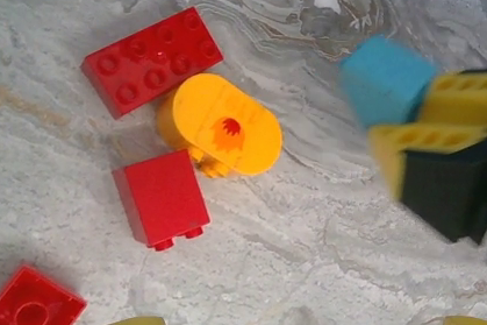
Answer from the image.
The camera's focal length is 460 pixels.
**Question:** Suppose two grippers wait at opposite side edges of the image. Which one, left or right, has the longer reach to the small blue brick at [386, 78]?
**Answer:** Left

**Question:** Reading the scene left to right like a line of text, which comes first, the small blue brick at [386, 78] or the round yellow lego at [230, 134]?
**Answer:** The round yellow lego

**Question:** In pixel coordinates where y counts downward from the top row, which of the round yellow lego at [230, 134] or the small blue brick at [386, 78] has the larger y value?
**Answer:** The round yellow lego

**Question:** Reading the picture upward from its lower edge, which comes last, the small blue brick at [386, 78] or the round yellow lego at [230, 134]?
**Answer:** The small blue brick

